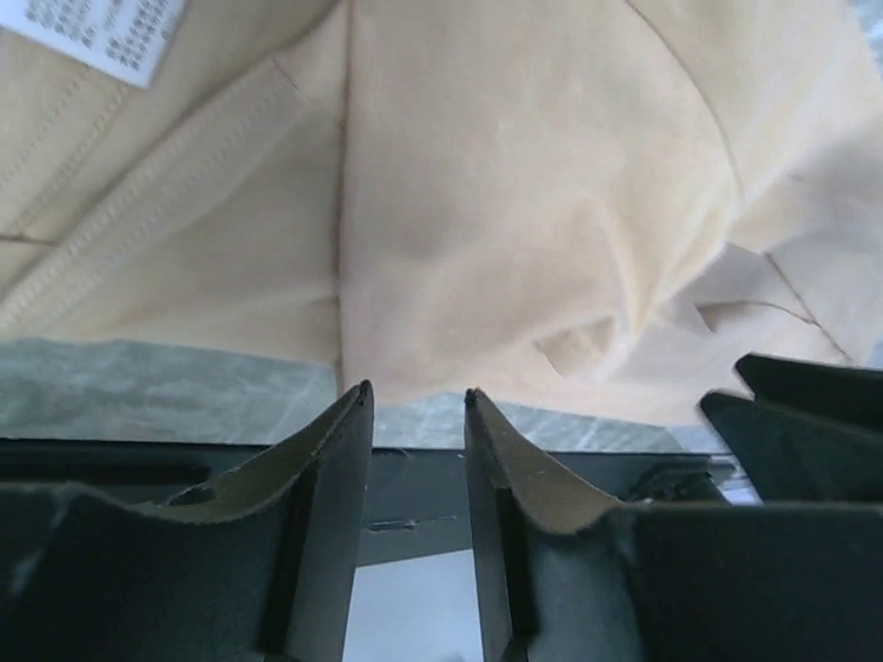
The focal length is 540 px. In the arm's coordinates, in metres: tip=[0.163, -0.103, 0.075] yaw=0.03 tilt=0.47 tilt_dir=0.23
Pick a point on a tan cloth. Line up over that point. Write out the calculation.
Tan cloth: at (566, 206)
Going straight down, the gripper lands at: (347, 273)
Offset right in the image ≈ 0.086 m
Offset up in the image ≈ 0.007 m
Image right, in the arm's axes = (cos(yaw), sin(yaw)) = (cos(0.03), sin(0.03)) = (1.000, 0.030)
Image up, in the arm's axes = (-sin(yaw), cos(yaw)) = (-0.030, 1.000)
Move = offset right · image right + offset up · image up = 0.086 · (1.000, 0.030) + 0.007 · (-0.030, 1.000) = (0.086, 0.010) m
Goal = tip + move = (0.163, -0.103) + (0.086, 0.010) = (0.249, -0.093) m
Distance to move = √(0.086² + 0.010²) = 0.087 m
Already lined up (within 0.02 m)? 0.087 ≥ 0.02, so no
